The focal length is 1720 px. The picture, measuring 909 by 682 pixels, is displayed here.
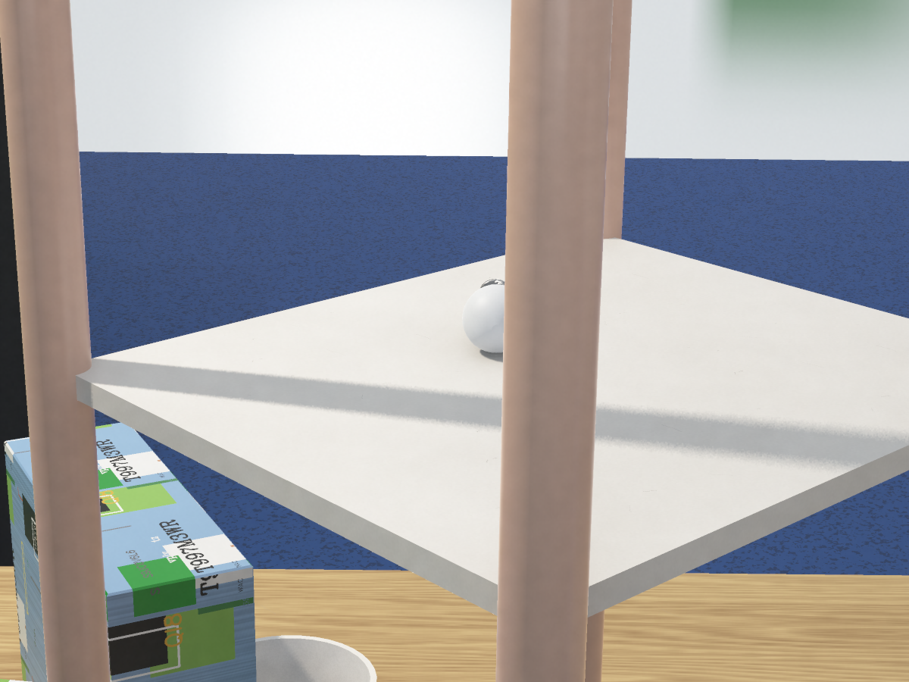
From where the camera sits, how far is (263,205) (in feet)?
14.789

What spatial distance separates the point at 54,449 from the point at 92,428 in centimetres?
1.4

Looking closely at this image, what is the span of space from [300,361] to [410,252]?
140.15 inches

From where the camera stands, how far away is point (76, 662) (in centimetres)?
56.6

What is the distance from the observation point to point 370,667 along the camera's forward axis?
81.7 cm

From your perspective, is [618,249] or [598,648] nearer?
[618,249]

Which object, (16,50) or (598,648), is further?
(598,648)

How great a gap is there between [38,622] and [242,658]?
137mm

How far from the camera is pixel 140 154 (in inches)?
199.18

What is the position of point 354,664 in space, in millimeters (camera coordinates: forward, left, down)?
(830, 48, 156)

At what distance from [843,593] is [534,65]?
83.4cm

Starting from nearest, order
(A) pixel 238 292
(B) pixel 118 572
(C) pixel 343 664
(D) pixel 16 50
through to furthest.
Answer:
1. (D) pixel 16 50
2. (B) pixel 118 572
3. (C) pixel 343 664
4. (A) pixel 238 292

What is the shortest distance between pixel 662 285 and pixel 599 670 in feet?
0.691

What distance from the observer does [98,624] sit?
567 millimetres

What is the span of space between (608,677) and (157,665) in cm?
41.1

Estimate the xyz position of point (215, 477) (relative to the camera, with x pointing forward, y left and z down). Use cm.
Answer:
(282.5, 39.2, 22.4)

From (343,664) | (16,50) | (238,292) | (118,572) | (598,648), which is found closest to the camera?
(16,50)

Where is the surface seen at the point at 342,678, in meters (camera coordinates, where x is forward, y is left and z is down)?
(0.838, 0.055, 0.164)

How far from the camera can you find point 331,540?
8.551ft

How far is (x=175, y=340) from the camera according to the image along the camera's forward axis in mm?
569

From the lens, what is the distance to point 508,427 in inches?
14.76

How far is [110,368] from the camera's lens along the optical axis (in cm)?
54.3

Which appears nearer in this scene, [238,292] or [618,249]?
[618,249]
